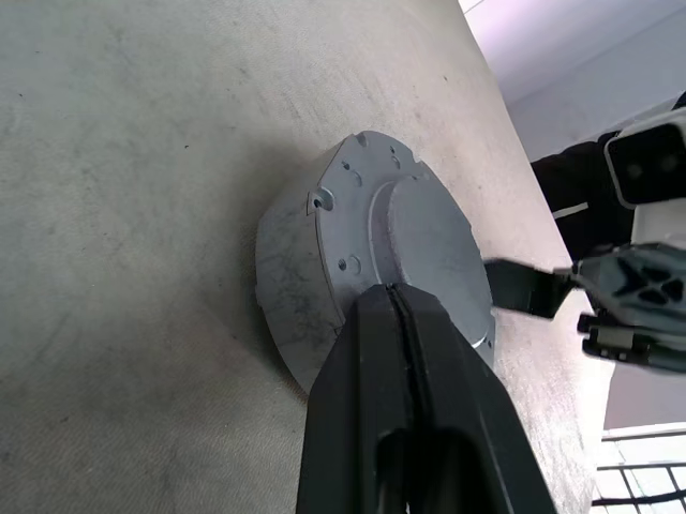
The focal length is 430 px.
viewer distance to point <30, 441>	7.0 cm
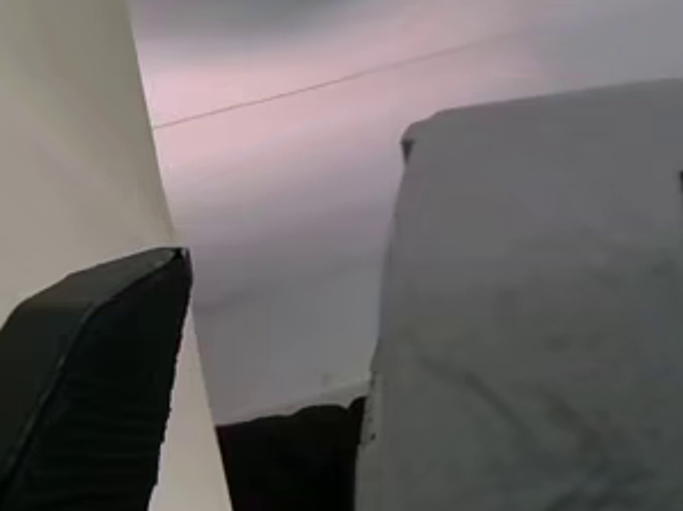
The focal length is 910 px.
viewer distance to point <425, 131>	11.7 cm
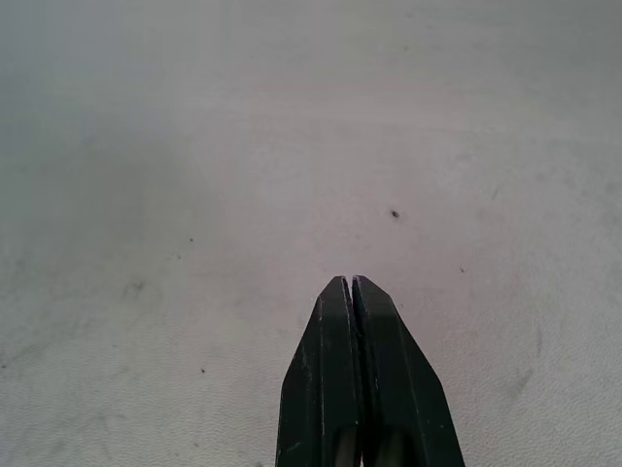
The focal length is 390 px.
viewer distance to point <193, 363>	13.1 cm
